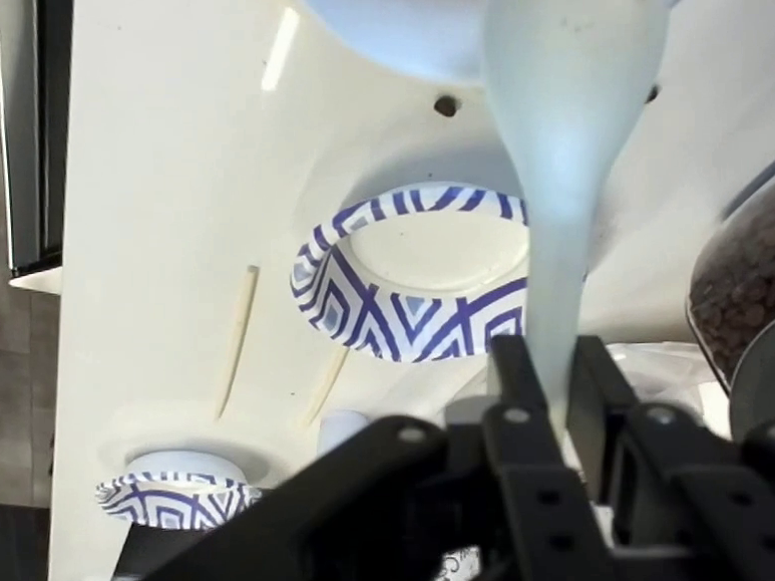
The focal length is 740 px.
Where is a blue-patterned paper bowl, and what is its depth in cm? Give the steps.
Position in the image: (180, 490)
Endpoints: (95, 490), (258, 490)
Span in pixels = 258 - 95 = 163 px
True span: about 13.8 cm
Distance from the camera = focal length * true span / span in pixels = 740 * 13.8 / 163 = 62.7 cm
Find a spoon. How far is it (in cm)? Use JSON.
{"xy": [577, 11], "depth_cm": 15.7}
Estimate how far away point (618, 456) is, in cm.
13.1
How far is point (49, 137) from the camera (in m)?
0.41
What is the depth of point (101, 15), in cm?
28.2
